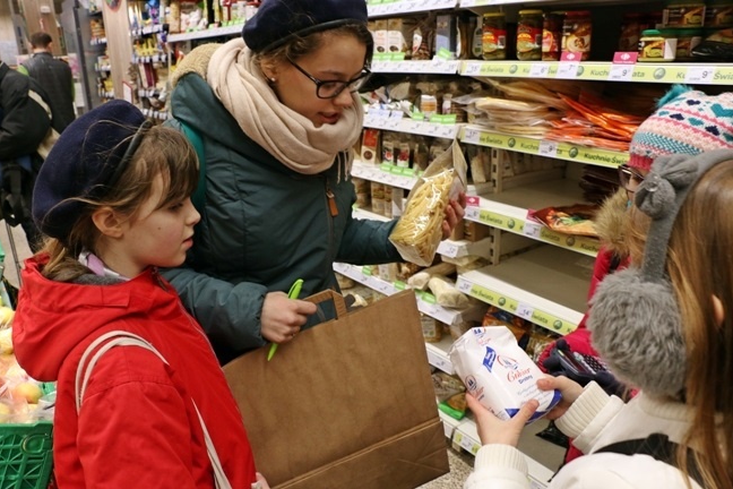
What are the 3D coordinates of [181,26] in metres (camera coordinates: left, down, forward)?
(1.39, -1.64, 4.28)

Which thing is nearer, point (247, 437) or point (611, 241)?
point (247, 437)

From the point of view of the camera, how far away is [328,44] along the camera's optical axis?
46.5 inches

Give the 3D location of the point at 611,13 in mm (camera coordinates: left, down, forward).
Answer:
(-921, -870, 2142)

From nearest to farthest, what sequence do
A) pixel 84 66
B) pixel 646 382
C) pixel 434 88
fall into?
pixel 646 382 < pixel 434 88 < pixel 84 66

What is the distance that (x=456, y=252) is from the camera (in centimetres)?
234

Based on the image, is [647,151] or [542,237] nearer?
[647,151]

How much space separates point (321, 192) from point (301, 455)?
22.9 inches

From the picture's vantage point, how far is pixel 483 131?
2094mm

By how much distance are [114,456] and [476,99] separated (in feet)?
5.80

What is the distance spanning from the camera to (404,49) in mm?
2499

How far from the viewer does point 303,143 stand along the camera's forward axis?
1.21 m

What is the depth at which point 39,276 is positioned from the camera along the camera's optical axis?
908 millimetres

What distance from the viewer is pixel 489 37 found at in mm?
2018

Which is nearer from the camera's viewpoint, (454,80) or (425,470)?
(425,470)

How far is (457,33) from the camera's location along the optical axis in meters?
2.23

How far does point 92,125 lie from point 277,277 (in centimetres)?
53

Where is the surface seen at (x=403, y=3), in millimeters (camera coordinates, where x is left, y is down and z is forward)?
(-145, -950, 2249)

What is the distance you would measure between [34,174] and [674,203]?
12.8ft

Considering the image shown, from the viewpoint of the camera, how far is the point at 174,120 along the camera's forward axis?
3.92ft

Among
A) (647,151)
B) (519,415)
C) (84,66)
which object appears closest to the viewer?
(519,415)

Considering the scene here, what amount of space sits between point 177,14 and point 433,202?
3635mm

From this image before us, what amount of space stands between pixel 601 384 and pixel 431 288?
1.33 meters
